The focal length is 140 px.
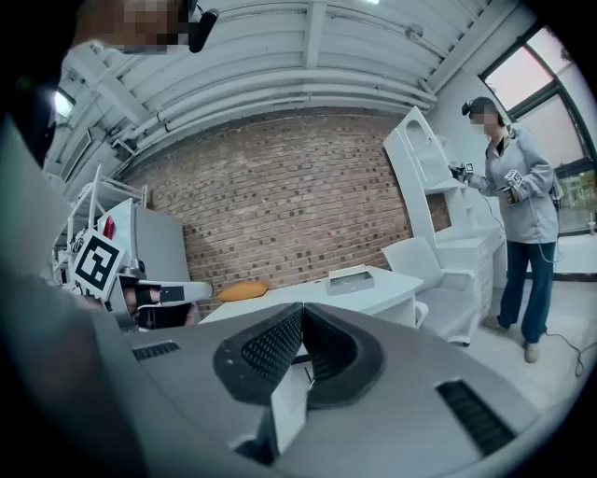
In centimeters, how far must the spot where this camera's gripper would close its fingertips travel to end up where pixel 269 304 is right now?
80.8

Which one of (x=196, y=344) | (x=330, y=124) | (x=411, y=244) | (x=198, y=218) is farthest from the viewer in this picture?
(x=330, y=124)

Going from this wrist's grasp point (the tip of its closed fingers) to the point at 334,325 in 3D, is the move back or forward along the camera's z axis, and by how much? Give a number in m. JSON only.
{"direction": "back", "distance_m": 0.035}

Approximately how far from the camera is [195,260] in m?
1.108

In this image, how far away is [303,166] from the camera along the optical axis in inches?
48.32

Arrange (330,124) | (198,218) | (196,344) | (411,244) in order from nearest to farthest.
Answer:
(196,344), (411,244), (198,218), (330,124)

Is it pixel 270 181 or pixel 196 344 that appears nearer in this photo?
pixel 196 344

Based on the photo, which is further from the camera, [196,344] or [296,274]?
[296,274]

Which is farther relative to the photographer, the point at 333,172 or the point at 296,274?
the point at 333,172

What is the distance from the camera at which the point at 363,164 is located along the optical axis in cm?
126.8

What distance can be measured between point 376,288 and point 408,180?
1.086 meters

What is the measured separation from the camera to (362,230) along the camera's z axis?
1.214 metres

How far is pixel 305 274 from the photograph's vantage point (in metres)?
1.155

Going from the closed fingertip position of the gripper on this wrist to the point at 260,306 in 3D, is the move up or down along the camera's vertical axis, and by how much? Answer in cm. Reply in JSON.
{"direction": "down", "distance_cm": 37.7}

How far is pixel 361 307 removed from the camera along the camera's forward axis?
0.538 metres

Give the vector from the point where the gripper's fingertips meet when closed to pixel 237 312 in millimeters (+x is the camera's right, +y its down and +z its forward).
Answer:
(-376, 406, 640)

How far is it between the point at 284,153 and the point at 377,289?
132.9cm

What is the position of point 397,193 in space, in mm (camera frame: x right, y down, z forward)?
(1008, -442, 1271)

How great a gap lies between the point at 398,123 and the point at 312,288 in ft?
7.502

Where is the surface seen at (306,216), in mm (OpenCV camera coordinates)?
(45, -171, 1192)

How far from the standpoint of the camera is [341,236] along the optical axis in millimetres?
1198

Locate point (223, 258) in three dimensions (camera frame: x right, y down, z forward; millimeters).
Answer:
(-674, 191, 1125)

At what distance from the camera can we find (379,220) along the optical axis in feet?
4.043

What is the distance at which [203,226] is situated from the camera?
1135 millimetres

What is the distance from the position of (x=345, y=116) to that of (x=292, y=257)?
1.692 m

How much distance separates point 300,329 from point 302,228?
109.3cm

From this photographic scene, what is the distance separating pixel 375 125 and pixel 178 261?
2.494m
